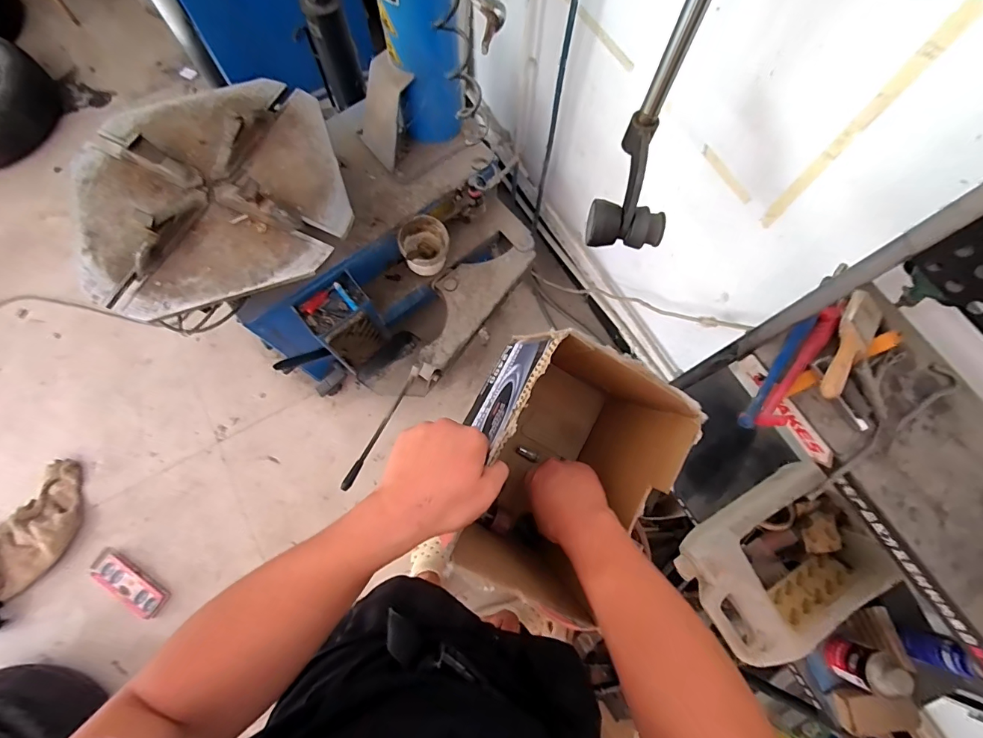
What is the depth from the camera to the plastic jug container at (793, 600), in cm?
77.1
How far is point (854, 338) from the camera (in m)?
0.529
